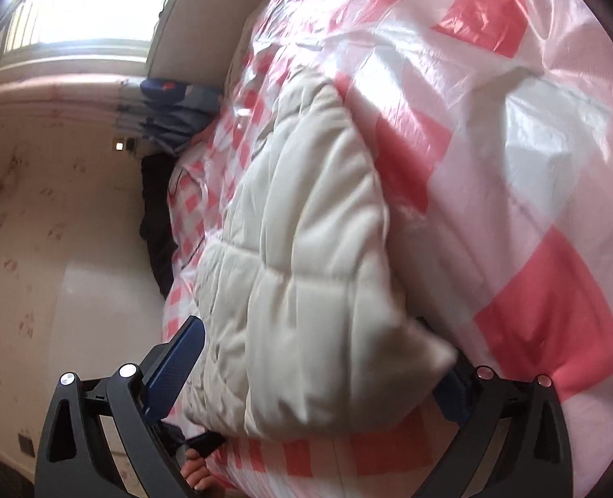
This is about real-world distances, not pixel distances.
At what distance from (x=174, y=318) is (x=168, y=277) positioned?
27.0 centimetres

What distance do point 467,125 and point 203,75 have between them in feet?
3.488

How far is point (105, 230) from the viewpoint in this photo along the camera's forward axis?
0.981 m

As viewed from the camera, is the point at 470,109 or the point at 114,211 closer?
the point at 470,109

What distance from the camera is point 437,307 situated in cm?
10.7

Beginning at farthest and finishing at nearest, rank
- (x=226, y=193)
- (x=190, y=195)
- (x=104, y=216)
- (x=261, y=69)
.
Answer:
(x=104, y=216), (x=190, y=195), (x=226, y=193), (x=261, y=69)

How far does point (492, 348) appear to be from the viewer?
0.076m

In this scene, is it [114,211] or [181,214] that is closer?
[181,214]

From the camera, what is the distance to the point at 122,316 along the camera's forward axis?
0.827 meters

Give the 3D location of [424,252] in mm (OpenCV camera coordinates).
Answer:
(59, 2, 115)

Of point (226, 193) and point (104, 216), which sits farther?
point (104, 216)

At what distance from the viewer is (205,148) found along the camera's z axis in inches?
32.42

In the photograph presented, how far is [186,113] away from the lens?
2.708ft

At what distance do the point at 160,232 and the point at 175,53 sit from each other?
0.748 meters

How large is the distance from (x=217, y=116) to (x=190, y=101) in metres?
0.134

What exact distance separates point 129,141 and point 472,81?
1313 millimetres

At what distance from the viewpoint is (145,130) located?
2.648ft

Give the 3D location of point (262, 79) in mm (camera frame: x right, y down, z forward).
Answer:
(-110, -428, 522)

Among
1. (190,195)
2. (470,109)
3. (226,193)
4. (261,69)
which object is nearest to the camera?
(470,109)

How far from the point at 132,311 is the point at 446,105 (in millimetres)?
1177

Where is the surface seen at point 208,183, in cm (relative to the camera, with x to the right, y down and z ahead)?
(-30.5, -20.4, 71.8)

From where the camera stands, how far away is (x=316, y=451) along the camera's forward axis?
0.157m

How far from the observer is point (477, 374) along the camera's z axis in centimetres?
6.3
